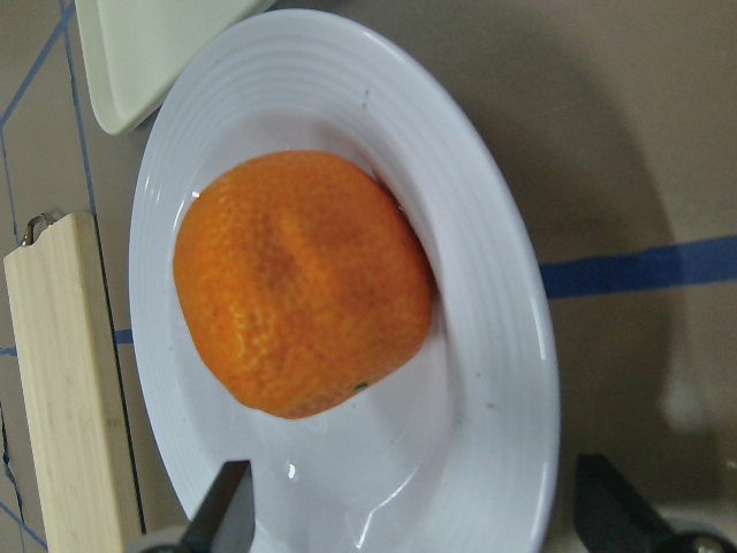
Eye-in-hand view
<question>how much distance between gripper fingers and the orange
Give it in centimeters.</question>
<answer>Approximately 7.2 centimetres</answer>
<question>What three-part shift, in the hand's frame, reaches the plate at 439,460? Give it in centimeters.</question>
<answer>Right by 0.8 centimetres, up by 0.6 centimetres and back by 0.7 centimetres</answer>
